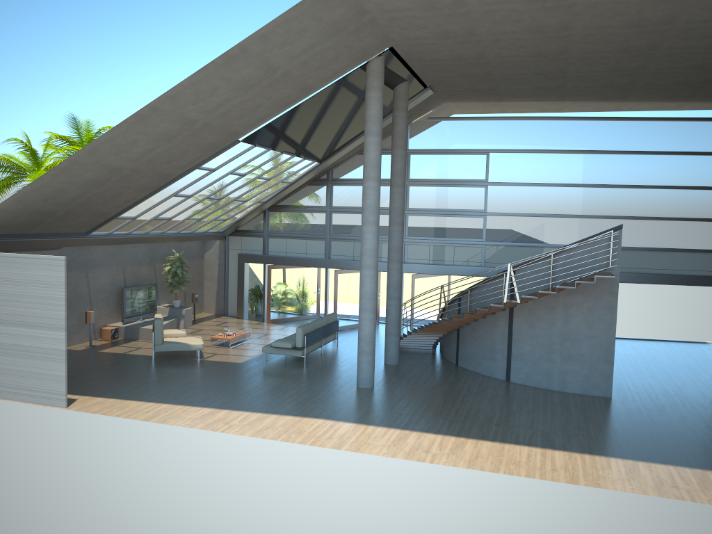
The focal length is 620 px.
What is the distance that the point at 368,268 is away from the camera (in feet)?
42.5

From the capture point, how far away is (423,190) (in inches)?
744

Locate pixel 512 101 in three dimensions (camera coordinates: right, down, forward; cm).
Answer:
(452, -480, 1784)

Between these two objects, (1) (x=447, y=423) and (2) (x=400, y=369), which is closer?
(1) (x=447, y=423)

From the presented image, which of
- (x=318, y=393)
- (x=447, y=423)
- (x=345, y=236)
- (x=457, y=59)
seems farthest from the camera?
(x=345, y=236)

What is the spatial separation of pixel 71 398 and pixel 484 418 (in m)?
7.81

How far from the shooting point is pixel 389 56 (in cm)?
1285

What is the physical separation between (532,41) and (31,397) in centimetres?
1164

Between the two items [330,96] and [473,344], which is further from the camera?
[473,344]

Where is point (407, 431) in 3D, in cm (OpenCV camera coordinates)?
(87, 280, 1051)

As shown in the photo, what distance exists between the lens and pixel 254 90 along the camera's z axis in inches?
456

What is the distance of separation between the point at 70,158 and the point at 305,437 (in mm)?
6330

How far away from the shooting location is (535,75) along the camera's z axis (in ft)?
48.2

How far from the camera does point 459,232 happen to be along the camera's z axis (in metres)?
18.7

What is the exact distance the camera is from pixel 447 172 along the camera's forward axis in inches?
734

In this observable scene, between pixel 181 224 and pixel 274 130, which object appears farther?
pixel 181 224

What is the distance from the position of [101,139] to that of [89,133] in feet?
54.7

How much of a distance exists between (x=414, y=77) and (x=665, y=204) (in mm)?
8412

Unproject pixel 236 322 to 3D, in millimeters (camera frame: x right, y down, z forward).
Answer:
(-4045, 1864, 20794)

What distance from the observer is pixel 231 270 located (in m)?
21.9

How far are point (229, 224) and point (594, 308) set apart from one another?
1222 centimetres

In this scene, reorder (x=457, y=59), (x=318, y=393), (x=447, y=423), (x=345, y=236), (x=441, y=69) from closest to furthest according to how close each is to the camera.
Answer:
(x=447, y=423), (x=318, y=393), (x=457, y=59), (x=441, y=69), (x=345, y=236)

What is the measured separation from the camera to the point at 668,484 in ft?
28.4
